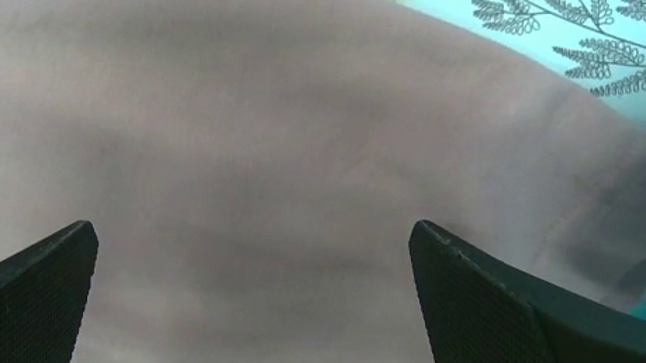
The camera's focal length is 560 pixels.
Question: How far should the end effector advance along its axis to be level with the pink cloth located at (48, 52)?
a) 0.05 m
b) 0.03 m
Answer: a)

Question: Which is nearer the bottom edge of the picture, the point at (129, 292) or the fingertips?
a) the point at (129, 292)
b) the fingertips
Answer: a)

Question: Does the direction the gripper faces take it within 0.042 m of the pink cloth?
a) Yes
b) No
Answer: b)

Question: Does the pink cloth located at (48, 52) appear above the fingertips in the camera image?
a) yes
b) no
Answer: a)

